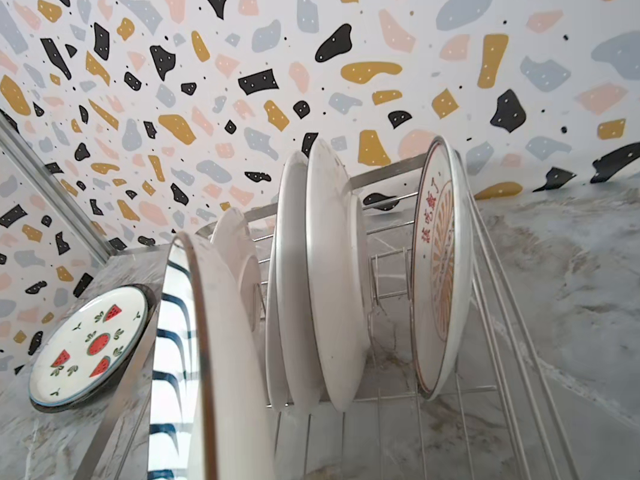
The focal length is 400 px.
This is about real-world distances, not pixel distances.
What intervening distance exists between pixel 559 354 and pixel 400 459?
0.148 meters

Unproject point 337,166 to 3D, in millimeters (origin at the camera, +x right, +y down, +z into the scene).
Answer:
(10, -49, 303)

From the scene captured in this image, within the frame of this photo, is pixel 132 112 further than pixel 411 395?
Yes

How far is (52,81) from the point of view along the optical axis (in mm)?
613

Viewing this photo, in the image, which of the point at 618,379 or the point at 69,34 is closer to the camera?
the point at 618,379

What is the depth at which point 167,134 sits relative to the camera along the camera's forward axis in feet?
2.041

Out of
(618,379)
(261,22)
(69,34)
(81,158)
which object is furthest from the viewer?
(81,158)

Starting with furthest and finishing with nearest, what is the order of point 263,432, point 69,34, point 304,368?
point 69,34, point 304,368, point 263,432

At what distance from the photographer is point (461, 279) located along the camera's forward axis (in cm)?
24.0

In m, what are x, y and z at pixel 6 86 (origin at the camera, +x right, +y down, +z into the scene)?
(-0.544, -0.251, 0.642)

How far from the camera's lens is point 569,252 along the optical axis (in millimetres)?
417

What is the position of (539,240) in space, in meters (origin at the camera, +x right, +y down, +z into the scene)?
(0.211, 0.004, 0.439)

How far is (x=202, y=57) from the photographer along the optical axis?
1.740 ft

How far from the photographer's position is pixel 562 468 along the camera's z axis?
0.284 m

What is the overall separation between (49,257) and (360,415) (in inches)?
28.68

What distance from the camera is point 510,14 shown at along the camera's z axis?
0.429 m

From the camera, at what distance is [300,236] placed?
0.253 m

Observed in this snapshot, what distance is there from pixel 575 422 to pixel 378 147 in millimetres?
351

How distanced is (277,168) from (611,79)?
37.7cm

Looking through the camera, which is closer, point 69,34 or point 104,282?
point 69,34

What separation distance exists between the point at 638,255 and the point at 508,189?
165 millimetres

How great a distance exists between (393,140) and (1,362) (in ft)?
2.517

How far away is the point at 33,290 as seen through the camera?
0.721 metres
